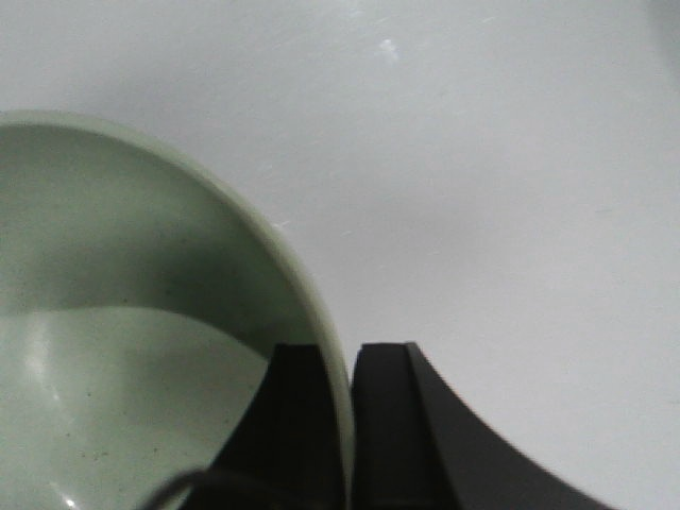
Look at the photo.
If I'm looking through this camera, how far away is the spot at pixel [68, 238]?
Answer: 0.146 m.
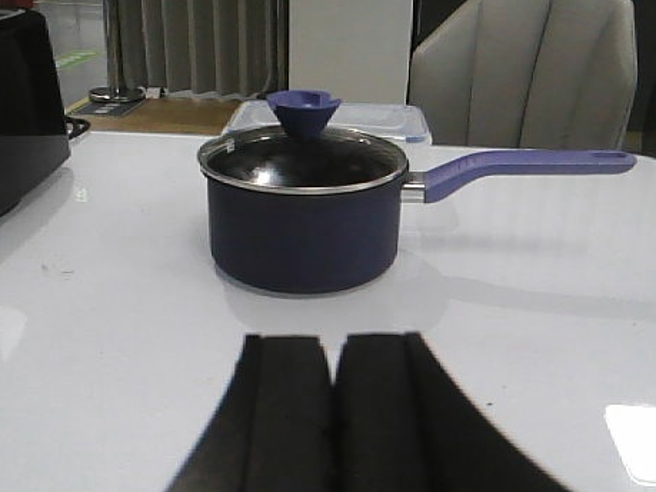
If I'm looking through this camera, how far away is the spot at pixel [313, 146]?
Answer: 0.579 m.
